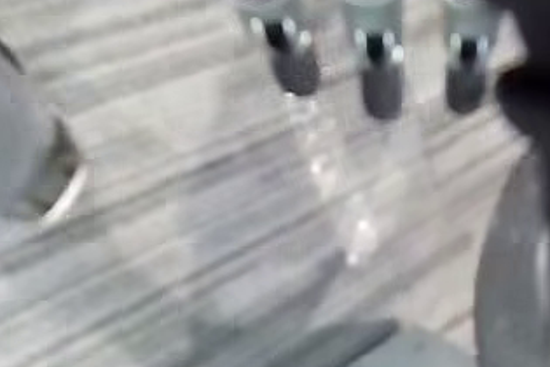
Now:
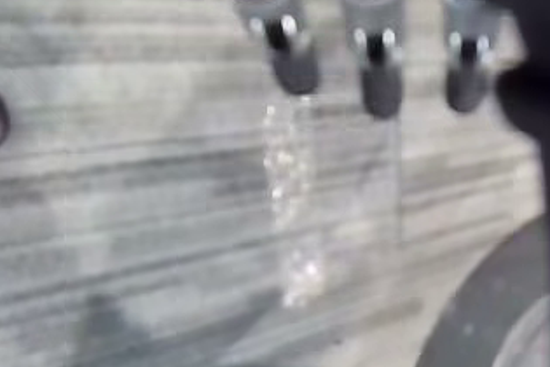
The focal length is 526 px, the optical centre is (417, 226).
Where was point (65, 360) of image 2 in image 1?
[186, 352]
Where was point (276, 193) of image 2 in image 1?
[315, 167]
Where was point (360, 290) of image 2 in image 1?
[413, 236]
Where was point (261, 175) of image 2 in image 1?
[297, 154]
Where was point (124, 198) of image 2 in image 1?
[192, 203]
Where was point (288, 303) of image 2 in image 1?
[353, 261]
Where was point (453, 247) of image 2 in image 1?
[487, 176]
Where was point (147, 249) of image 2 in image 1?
[223, 242]
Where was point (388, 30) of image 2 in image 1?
on the gripper
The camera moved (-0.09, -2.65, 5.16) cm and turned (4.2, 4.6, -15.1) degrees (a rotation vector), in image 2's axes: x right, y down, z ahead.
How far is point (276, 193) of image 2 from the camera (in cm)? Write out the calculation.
Match in image 1: (315, 167)
Lens distortion: small
Corrected for the turn = (315, 167) rotated by (-4.2, -4.6, 15.1) degrees = (286, 174)
Shift in y = 174 - 193 = -19 px
Pixels from centre = 174 - 226 = -52 px
Depth = (focal length * move down - pixels from centre * move ahead) / shift = (526 * (-2.65) - (-52) * 5.16) / (-19) = (-1393.9 - (-268.32)) / (-19) = -1125.58 / (-19) = 59.2 cm
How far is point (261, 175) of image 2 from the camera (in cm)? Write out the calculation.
Match in image 1: (297, 154)
Lens distortion: small
Corrected for the turn = (297, 154) rotated by (-4.2, -4.6, 15.1) degrees = (272, 157)
Shift in y = 157 - 175 = -18 px
Pixels from centre = 157 - 226 = -69 px
Depth = (focal length * move down - pixels from centre * move ahead) / shift = (526 * (-2.65) - (-69) * 5.16) / (-18) = (-1393.9 - (-356.04)) / (-18) = -1037.86 / (-18) = 57.7 cm
